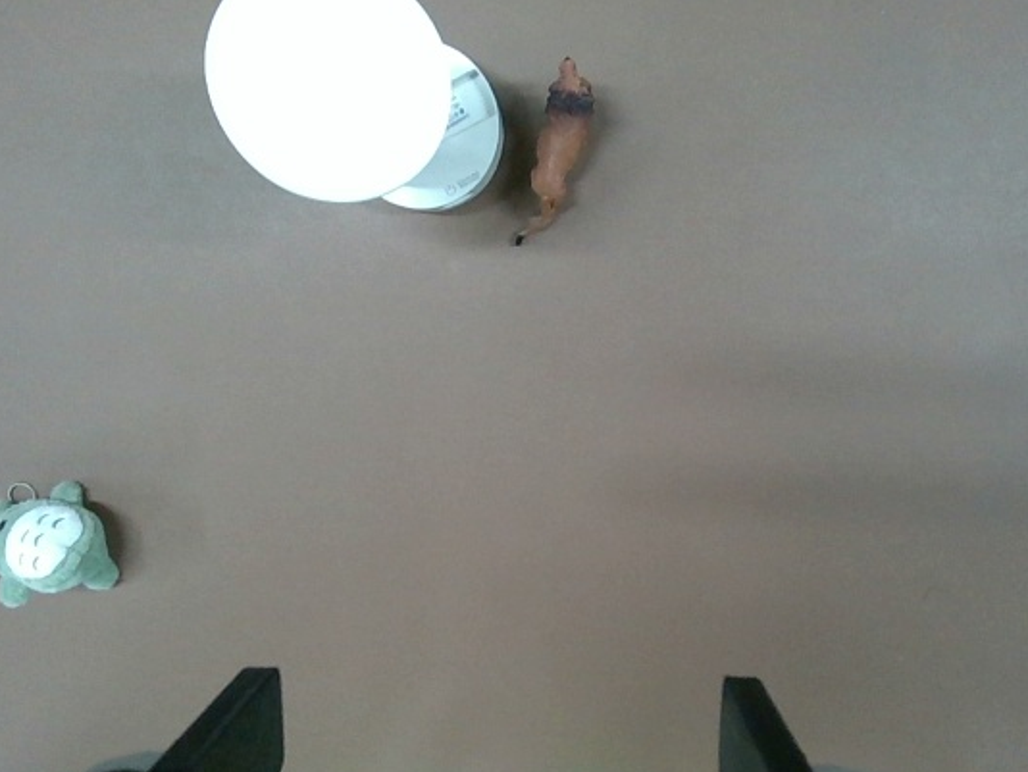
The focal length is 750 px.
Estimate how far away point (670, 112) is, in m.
0.57
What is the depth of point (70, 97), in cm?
57.7
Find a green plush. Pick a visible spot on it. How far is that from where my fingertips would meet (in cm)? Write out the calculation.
Where the fingertips would meet: at (502, 717), depth ≈ 16.4 cm
Green plush: at (45, 547), depth ≈ 60.3 cm
Forward = object depth − fingertip depth = 60.3 − 16.4 = 43.9 cm
Right of the fingertips ≈ -40.0 cm
Down from the fingertips ≈ 2.9 cm
Straight-line distance = √(forward² + right² + down²) = √(43.9² + (-40.0)² + 2.9²) = 59.5 cm
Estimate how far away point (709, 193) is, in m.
0.58
